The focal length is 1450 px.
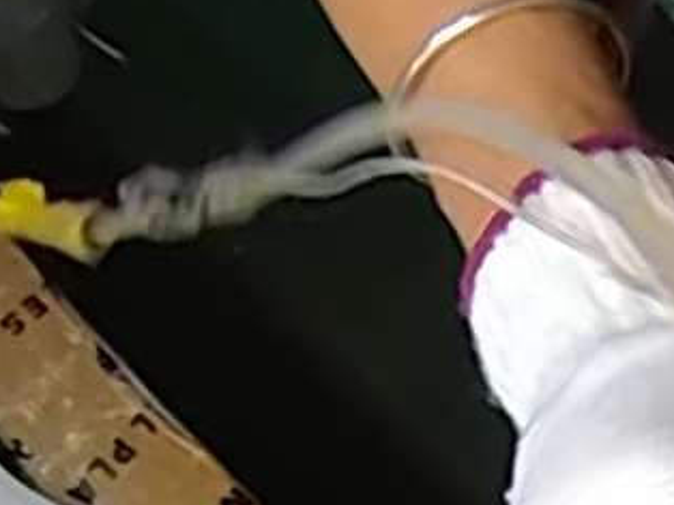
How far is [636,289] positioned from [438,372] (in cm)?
62.5

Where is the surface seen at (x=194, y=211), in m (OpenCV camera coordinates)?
(-0.041, -0.011, 0.425)

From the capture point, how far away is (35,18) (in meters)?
0.865

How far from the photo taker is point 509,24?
12.63 inches

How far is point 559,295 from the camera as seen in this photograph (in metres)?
0.280

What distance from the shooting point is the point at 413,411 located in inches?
34.46

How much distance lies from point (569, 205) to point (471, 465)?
1.992ft

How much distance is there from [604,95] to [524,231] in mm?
37

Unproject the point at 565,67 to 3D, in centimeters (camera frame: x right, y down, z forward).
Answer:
(4.9, -4.0, 31.2)

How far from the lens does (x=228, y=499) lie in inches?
24.87

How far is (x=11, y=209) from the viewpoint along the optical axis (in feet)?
1.571

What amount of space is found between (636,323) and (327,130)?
131mm

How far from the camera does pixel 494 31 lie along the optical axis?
321 millimetres

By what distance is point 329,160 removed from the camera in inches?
14.44

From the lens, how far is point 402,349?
0.876 metres

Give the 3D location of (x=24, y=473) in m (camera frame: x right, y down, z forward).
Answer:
(-0.134, 0.096, 0.640)
